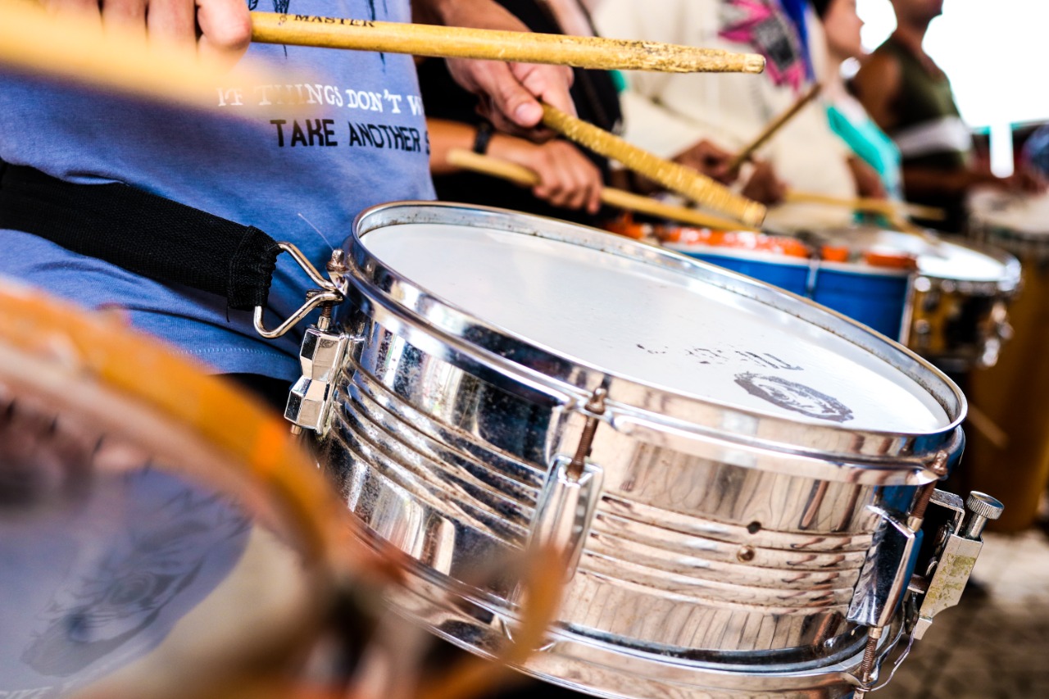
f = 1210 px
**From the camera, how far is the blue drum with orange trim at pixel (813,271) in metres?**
1.00 meters

